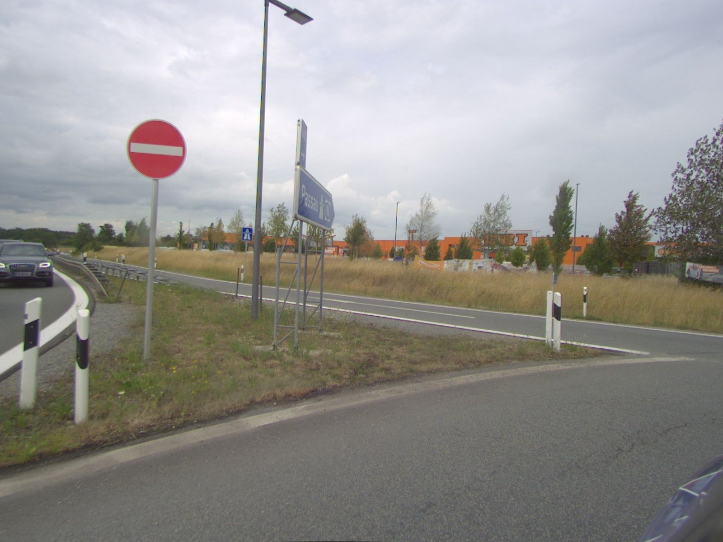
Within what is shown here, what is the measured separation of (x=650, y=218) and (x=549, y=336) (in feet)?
97.3

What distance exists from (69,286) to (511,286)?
1936 centimetres

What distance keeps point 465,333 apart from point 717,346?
16.3 ft

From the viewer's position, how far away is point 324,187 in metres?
8.61

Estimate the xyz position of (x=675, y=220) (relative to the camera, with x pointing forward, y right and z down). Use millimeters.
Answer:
(28341, 18926, -2969)

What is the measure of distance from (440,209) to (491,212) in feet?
34.1

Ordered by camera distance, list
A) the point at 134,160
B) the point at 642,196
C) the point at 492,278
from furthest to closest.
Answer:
the point at 642,196
the point at 492,278
the point at 134,160

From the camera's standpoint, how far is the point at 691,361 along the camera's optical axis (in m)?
7.84

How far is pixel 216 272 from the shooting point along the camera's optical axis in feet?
110

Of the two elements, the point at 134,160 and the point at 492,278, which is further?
the point at 492,278

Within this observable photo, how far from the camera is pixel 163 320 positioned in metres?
8.44

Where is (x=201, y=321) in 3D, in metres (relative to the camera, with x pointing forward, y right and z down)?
(9.48, -3.45, 1.06)

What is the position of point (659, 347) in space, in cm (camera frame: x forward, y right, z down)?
(921, 582, 143)

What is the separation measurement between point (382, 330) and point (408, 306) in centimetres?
500

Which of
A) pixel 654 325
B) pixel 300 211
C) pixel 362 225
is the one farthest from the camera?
pixel 362 225

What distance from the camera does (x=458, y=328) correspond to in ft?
33.8

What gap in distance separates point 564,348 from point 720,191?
78.4 ft

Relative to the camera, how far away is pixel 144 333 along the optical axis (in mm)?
7497

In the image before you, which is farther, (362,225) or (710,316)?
(362,225)

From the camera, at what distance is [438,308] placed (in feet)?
47.3

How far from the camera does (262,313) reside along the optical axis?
10.6m

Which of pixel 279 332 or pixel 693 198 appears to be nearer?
pixel 279 332

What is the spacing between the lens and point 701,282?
27000 mm
